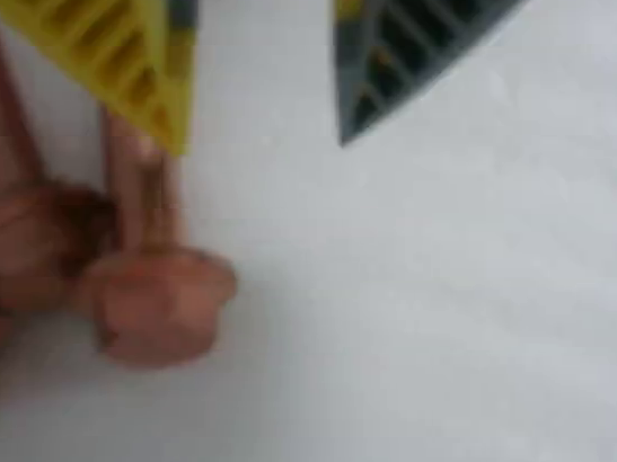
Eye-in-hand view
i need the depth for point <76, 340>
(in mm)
176 mm

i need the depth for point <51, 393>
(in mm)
177 mm

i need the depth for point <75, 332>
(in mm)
176 mm

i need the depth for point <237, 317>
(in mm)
173 mm

